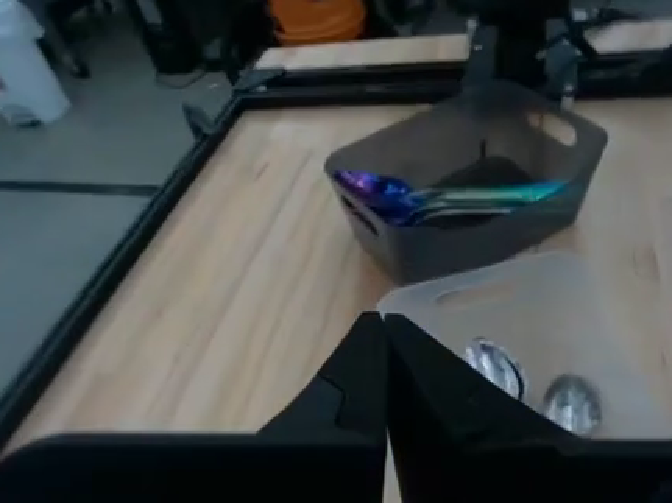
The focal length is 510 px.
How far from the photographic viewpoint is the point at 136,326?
45.3 centimetres

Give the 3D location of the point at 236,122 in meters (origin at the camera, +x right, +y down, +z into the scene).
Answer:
(-0.133, -0.172, 0.676)

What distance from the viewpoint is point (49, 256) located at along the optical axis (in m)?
2.049

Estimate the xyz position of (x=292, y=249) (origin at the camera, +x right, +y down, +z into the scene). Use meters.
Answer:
(-0.041, -0.001, 0.482)

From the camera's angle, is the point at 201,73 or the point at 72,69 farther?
the point at 72,69

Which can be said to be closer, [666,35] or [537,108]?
[537,108]

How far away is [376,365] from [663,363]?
1.088ft

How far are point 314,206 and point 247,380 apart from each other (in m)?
0.203

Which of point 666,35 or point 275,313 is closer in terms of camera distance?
point 275,313

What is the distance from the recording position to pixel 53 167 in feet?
8.423

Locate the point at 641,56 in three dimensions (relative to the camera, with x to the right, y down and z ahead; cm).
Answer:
(33.0, -21.0, 53.6)

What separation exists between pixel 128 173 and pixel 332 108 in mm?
1971

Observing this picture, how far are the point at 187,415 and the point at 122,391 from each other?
67mm

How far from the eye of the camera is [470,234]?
0.377 m

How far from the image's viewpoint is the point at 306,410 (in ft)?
0.212

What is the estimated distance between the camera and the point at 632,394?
12.55 inches

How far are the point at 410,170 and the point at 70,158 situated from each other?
2582mm

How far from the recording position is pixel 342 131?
1.995 ft

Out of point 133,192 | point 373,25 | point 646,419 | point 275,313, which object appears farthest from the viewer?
point 373,25

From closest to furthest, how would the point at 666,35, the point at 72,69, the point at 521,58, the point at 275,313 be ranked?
the point at 275,313 < the point at 521,58 < the point at 666,35 < the point at 72,69

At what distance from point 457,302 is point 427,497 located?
13.17 inches

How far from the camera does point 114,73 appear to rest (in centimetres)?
324.4

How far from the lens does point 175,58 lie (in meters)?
2.957
